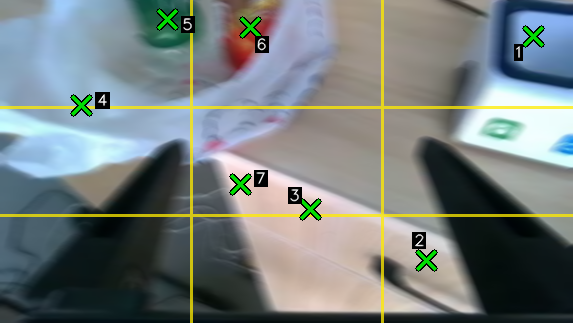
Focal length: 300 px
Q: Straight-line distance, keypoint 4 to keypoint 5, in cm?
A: About 11.3 centimetres
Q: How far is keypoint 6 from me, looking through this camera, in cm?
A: About 25.8 centimetres
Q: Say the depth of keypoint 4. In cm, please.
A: About 23.3 centimetres
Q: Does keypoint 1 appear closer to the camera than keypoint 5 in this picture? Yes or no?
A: Yes
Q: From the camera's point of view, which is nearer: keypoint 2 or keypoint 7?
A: Keypoint 2
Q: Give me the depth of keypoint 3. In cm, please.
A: About 25.8 centimetres
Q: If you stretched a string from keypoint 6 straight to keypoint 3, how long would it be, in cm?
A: About 16.4 centimetres
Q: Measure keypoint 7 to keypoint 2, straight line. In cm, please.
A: About 16.7 centimetres
